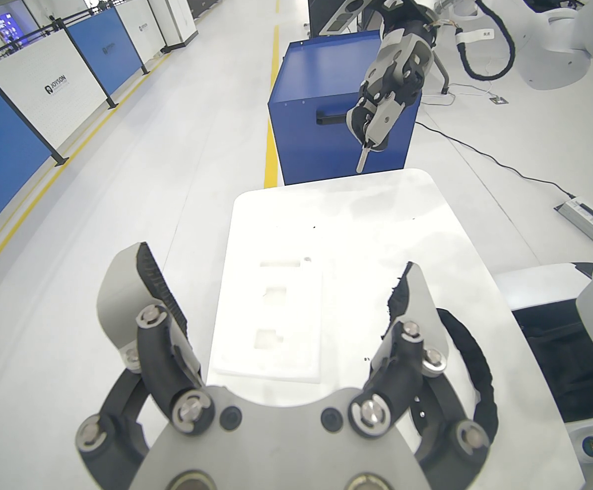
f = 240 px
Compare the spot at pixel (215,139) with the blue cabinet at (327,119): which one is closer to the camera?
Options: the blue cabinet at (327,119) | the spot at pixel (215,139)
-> the blue cabinet at (327,119)
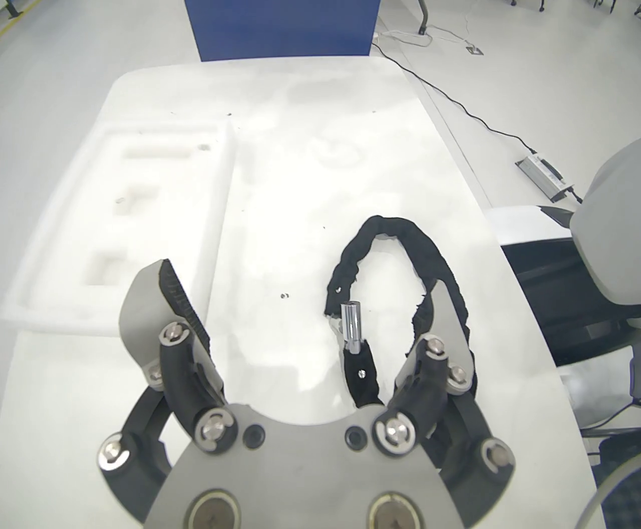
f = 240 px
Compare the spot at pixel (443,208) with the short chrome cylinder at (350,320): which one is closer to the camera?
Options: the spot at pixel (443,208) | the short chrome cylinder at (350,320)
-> the short chrome cylinder at (350,320)
